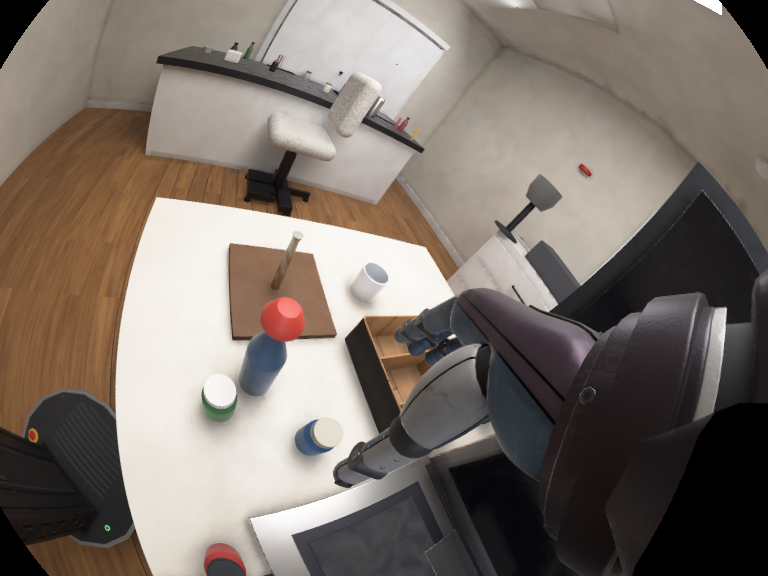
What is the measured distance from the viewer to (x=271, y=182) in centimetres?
196.5

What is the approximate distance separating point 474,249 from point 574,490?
126.93 inches

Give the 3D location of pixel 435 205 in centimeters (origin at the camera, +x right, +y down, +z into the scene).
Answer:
(71.5, -114.5, 352.9)

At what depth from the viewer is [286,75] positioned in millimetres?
1859

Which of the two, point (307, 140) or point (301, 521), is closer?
point (301, 521)

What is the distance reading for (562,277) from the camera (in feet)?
5.338

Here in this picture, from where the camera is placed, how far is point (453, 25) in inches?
84.91

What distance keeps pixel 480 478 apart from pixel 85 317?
1.579 m

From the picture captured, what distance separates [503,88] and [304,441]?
160.42 inches

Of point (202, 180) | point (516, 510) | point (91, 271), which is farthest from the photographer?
point (202, 180)

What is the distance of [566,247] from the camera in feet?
7.139

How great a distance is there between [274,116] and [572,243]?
111.66 inches

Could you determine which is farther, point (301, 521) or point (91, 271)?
point (91, 271)

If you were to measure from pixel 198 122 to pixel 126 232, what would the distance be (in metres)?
1.080

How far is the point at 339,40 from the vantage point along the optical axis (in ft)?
6.528

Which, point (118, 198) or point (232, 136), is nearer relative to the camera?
point (118, 198)

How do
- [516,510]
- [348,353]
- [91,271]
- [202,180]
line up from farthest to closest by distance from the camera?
[202,180] → [91,271] → [348,353] → [516,510]

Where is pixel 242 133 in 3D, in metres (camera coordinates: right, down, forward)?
(-1.168, -1.275, 1.723)

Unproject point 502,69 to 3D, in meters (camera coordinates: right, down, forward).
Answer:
(1.663, -3.067, 2.582)

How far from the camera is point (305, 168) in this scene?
226.5cm

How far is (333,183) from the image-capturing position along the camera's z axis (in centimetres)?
253.2

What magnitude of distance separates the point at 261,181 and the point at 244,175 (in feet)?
0.831

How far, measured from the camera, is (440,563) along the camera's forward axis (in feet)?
0.960
